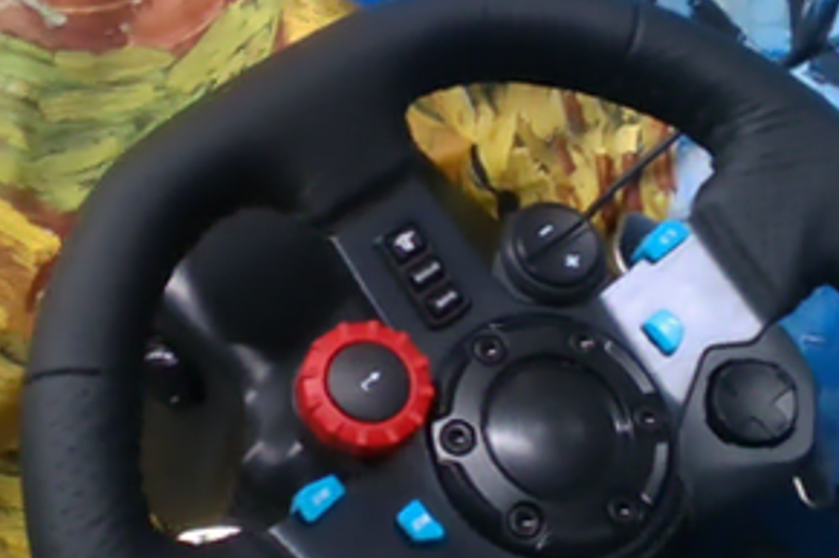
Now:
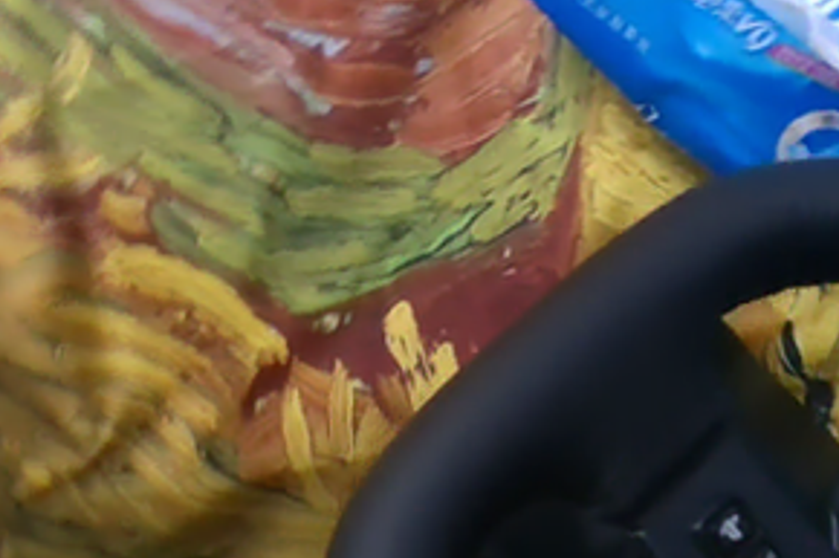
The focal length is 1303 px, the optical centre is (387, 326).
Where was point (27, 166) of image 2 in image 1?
out of view
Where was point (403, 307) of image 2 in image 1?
hidden
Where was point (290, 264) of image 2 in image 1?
[53, 168]
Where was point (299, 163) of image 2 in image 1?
[47, 73]
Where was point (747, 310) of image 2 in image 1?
[438, 135]
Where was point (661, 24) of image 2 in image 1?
out of view
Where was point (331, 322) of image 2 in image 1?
hidden
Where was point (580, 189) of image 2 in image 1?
hidden
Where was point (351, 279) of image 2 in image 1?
hidden
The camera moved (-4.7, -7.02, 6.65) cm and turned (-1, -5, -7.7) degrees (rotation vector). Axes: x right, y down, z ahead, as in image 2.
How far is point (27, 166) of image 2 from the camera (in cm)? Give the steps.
In image 1: out of view, so can't triangulate
Estimated depth ≈ 55.1 cm
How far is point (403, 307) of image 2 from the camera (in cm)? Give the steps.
In image 1: hidden, so can't triangulate
Estimated depth ≈ 48.4 cm
